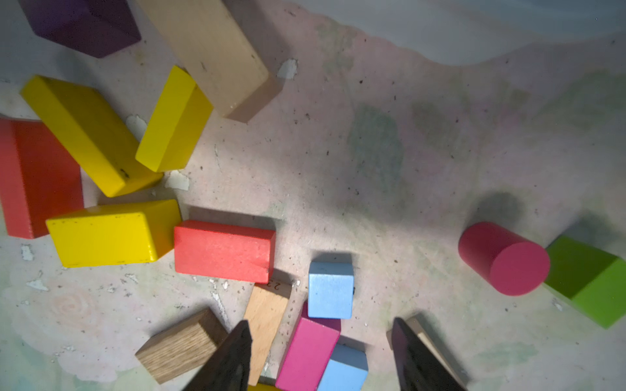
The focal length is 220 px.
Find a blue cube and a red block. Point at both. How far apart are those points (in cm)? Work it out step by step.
Blue cube: at (331, 277), depth ~ 13.6 cm
Red block: at (216, 250), depth ~ 13.5 cm
Gap across the image ~ 7.2 cm
Depth gap = 13.6 - 13.5 = 0.1 cm
Distance = sqrt(gap across the image**2 + depth gap**2) = sqrt(7.2**2 + 0.1**2) = 7.2 cm
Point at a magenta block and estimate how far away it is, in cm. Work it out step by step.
Pixel: (316, 333)
Edges: (289, 344), (329, 359)
Apparent size = sqrt((329 - 289)**2 + (359 - 344)**2) = 43 px
Actual size ~ 2.9 cm
Depth = focal length * actual size / apparent size = 220 * 2.9 / 43 = 14.8 cm
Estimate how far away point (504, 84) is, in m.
0.121
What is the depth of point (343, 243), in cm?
14.6
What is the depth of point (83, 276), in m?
0.161
